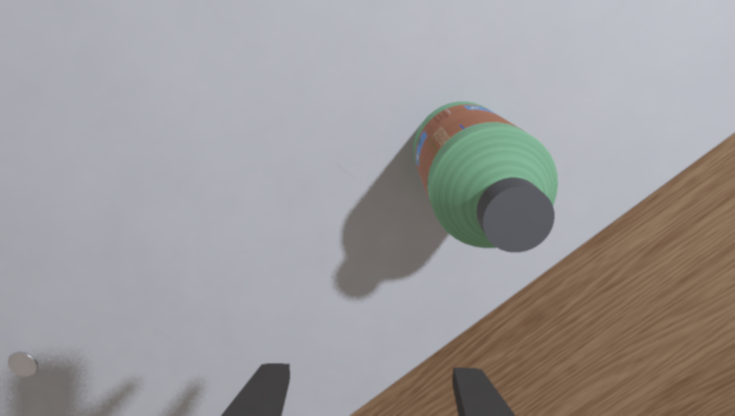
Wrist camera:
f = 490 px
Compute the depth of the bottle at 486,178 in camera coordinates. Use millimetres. About 217 mm.
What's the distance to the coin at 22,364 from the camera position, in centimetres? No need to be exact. 39 cm or so.
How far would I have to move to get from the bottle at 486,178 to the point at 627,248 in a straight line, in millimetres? They're about 1195 mm apart.
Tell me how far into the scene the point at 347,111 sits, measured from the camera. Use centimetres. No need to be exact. I'd estimate 32 cm.
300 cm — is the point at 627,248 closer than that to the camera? Yes.
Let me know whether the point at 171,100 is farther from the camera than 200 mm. Yes.
